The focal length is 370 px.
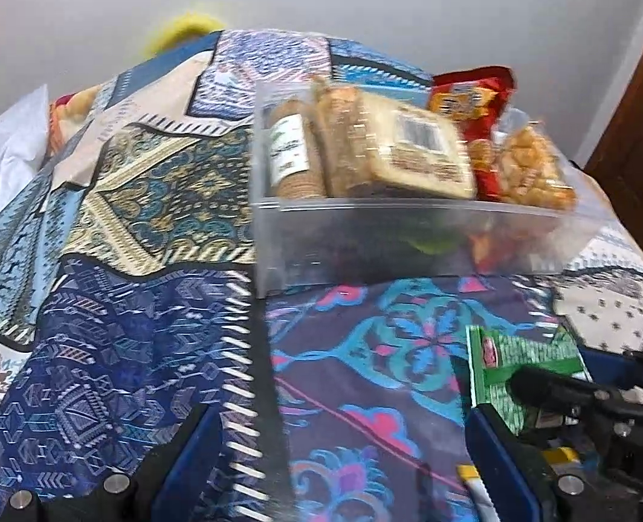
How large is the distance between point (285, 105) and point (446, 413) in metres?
0.232

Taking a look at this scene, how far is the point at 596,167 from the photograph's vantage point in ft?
5.505

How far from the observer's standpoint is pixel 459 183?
7.47 inches

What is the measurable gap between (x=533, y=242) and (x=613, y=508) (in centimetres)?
20.5

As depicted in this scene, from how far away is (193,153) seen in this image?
1.095ft

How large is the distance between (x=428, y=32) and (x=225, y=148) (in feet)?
4.277

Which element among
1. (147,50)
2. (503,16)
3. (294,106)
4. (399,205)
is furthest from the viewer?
(503,16)

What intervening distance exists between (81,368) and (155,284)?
8.0 cm

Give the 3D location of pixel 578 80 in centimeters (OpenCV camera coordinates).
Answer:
(128.4, -99.6, 142.2)

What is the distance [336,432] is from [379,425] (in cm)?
2.1

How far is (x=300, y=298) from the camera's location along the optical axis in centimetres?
21.7

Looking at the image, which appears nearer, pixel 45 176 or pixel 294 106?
pixel 294 106

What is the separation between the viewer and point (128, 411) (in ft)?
0.523

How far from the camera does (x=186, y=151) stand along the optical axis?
334 millimetres

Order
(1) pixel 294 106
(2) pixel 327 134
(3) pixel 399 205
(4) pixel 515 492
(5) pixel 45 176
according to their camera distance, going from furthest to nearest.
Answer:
(5) pixel 45 176
(1) pixel 294 106
(2) pixel 327 134
(3) pixel 399 205
(4) pixel 515 492

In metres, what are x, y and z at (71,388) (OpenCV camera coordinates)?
(-0.127, 0.058, 0.147)

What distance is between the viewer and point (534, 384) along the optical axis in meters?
0.139

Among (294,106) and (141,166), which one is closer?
(294,106)

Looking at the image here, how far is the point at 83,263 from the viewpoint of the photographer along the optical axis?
210mm

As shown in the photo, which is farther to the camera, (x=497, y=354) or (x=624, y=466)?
(x=497, y=354)

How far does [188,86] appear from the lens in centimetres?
37.0

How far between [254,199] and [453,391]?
0.458 feet

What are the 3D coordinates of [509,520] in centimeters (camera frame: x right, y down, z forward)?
(4.3, 5.9, 6.2)
